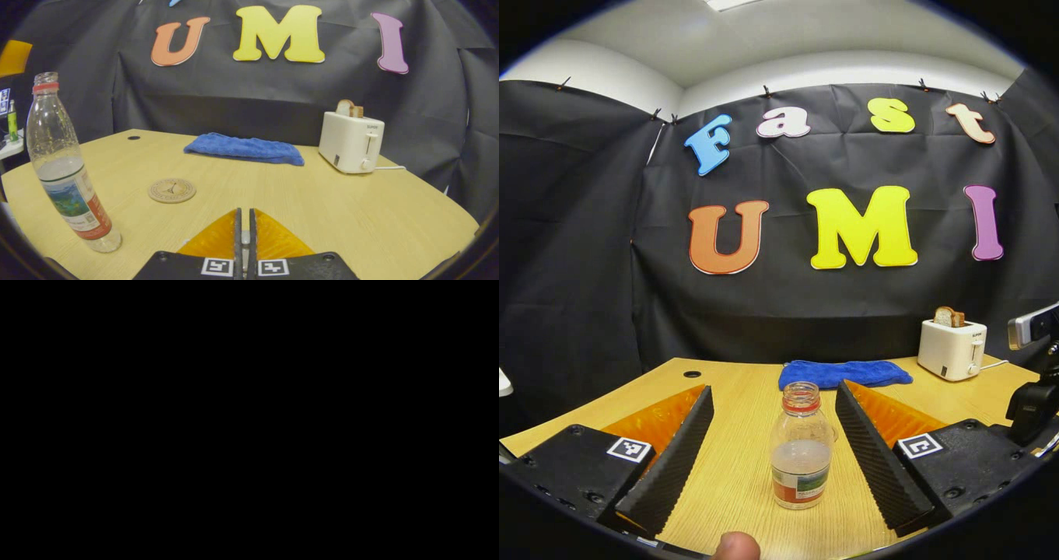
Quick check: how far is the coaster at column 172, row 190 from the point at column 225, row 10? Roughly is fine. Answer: Looks like 33 in.
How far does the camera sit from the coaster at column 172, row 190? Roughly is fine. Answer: Roughly 12 in.
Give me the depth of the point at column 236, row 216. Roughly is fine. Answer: Close to 5 in.
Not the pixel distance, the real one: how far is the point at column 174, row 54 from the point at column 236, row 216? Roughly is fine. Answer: The distance is about 33 in.
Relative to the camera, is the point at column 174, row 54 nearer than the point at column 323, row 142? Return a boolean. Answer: false
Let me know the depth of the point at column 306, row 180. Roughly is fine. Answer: The depth is 15 in.
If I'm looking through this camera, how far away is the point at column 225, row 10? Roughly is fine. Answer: Its depth is about 24 in.
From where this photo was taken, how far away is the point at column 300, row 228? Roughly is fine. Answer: 9 in.
